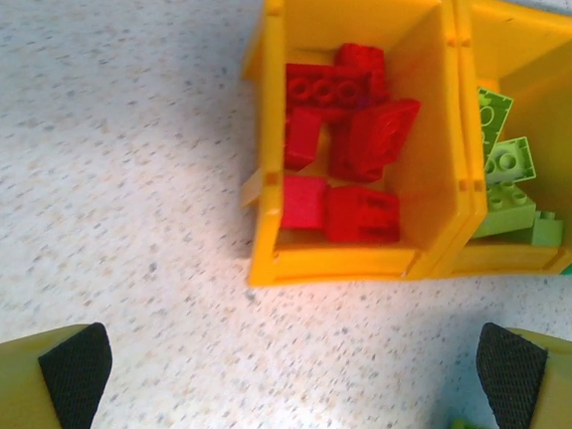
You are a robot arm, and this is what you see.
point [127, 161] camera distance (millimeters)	244
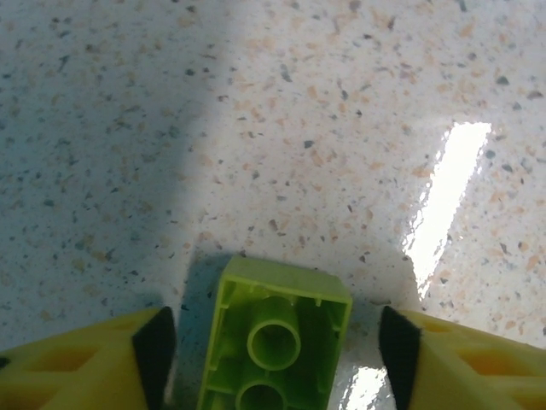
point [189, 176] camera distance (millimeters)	99
